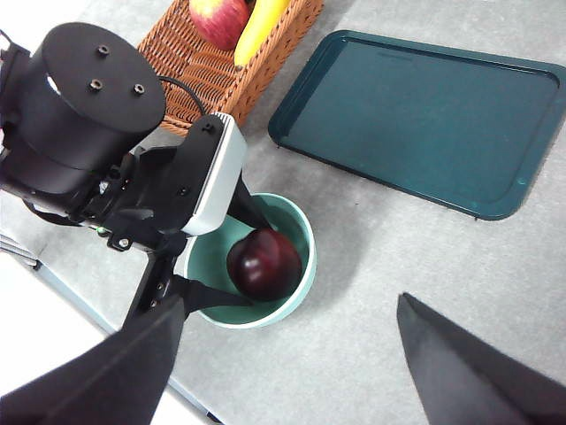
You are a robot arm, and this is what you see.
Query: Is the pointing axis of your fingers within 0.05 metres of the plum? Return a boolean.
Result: False
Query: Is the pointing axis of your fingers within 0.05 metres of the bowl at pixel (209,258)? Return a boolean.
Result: False
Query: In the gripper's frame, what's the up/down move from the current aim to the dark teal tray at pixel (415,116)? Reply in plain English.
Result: Target offset 0.017 metres up.
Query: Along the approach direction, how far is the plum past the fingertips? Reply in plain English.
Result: About 0.164 metres along the axis.
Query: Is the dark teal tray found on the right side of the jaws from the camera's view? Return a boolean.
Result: True
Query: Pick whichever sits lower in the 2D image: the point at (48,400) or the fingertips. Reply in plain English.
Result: In the 2D image, the point at (48,400) appears lower than the fingertips.
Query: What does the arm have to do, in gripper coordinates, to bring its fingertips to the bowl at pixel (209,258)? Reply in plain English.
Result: Go 0.070 metres left, 0.089 metres down and 0.199 metres forward.
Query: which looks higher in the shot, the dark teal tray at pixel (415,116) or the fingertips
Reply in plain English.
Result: The dark teal tray at pixel (415,116) is higher in the shot.
